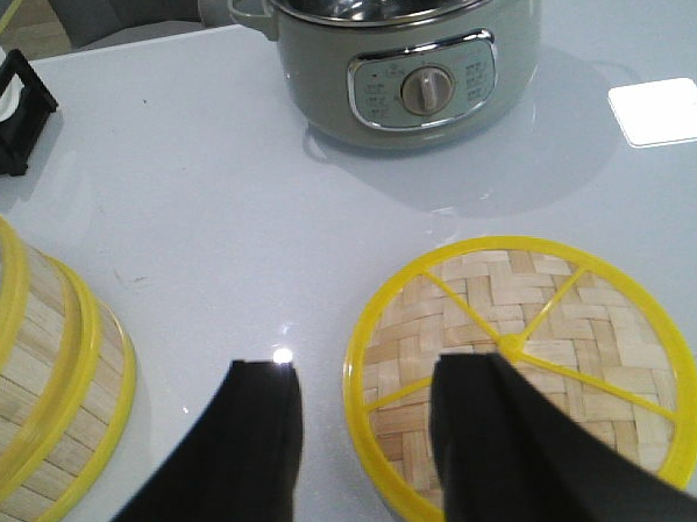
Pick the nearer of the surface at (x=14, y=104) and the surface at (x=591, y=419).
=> It's the surface at (x=591, y=419).
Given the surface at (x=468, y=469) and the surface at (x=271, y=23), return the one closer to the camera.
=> It looks like the surface at (x=468, y=469) is nearer.
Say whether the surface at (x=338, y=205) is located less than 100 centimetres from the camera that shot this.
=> Yes
